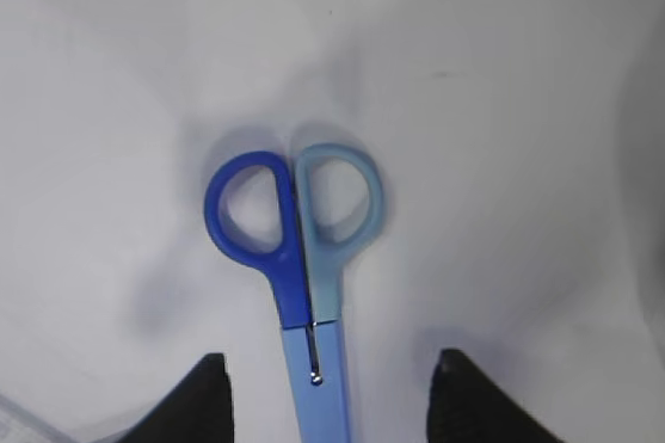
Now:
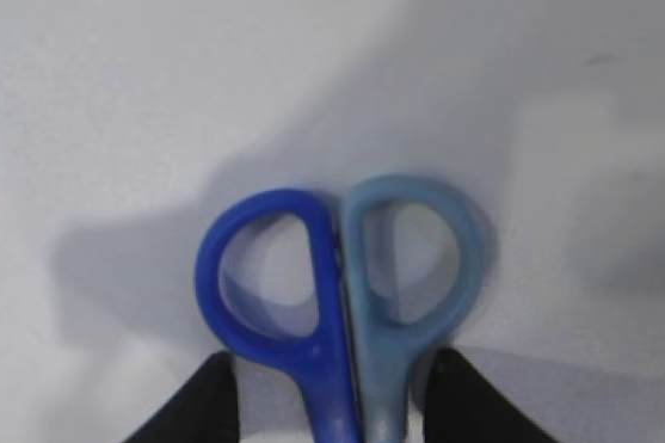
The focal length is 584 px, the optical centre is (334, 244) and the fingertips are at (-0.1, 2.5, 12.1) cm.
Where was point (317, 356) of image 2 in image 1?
[283, 259]
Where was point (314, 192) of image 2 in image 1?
[278, 155]
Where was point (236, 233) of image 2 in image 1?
[229, 180]
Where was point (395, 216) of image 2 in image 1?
[329, 173]
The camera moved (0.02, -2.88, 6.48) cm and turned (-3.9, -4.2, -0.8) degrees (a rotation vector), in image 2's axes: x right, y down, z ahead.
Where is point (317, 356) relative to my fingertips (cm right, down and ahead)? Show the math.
In image 1: (283, 259)
Lens distortion: small
Without the rotation = (283, 259) rotated by (3.9, 4.2, 0.8) degrees = (326, 219)
Shift in y = 219 − 356 = -137 px
Pixels from centre = 219 − 244 = -25 px
Depth = (focal length × move down − pixels from centre × move ahead) ÷ shift = (584 × (-2.88) − (-25) × 6.48) ÷ (-137) = (-1681.92 − (-162)) ÷ (-137) = -1519.92 ÷ (-137) = 11.1 cm
Right of the camera = (x − centre x) × depth ÷ focal length = (317 − 334) × 11.1 ÷ 584 = -0.3 cm
Down from the camera = (y − centre y) × depth ÷ focal length = (356 − 244) × 11.1 ÷ 584 = 2.1 cm
Offset = (right, down, depth) − fingertips = (-0.3, 2.1, 11.1) − (-0.1, 2.5, 12.1) = (-0.2, -0.4, -1.0) cm
Between the fingers? yes
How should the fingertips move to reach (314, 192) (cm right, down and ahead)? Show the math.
In image 1: (278, 155)
Lens distortion: small
Without the rotation = (278, 155) rotated by (3.9, 4.2, 0.8) degrees = (322, 114)
Shift in y = 114 − 192 = -78 px
Pixels from centre = 114 − 244 = -130 px
Depth = (focal length × move down − pixels from centre × move ahead) ÷ shift = (584 × (-2.88) − (-130) × 6.48) ÷ (-78) = (-1681.92 − (-842.4)) ÷ (-78) = -839.52 ÷ (-78) = 10.8 cm
Right of the camera = (x − centre x) × depth ÷ focal length = (314 − 334) × 10.8 ÷ 584 = -0.4 cm
Down from the camera = (y − centre y) × depth ÷ focal length = (192 − 244) × 10.8 ÷ 584 = -1.0 cm
Offset = (right, down, depth) − fingertips = (-0.4, -1.0, 10.8) − (-0.1, 2.5, 12.1) = (-0.3, -3.5, -1.3) cm
Between the fingers? no
